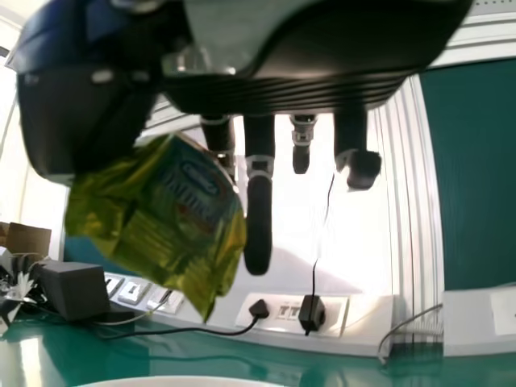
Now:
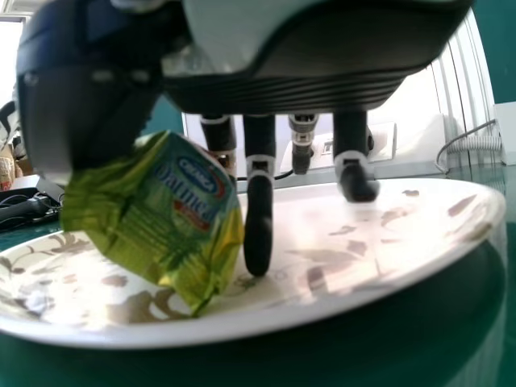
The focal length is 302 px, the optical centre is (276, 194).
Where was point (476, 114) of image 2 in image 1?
[425, 295]
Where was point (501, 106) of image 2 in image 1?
[449, 293]
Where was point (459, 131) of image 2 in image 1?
[407, 313]
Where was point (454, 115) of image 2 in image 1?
[404, 294]
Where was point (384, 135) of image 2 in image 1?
[337, 310]
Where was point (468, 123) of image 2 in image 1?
[416, 306]
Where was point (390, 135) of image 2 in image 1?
[342, 312]
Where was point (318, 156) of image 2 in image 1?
[273, 318]
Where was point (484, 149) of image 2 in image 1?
[427, 334]
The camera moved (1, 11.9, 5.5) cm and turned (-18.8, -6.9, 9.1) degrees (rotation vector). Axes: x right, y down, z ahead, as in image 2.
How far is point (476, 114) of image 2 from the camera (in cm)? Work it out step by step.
Same point in image 1: (425, 295)
Lens distortion: too large to triangulate
Depth by eye ≈ 47.1 cm
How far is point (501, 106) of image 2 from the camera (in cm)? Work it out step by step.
Same point in image 1: (449, 293)
Lens distortion: too large to triangulate
Depth by eye ≈ 42.2 cm
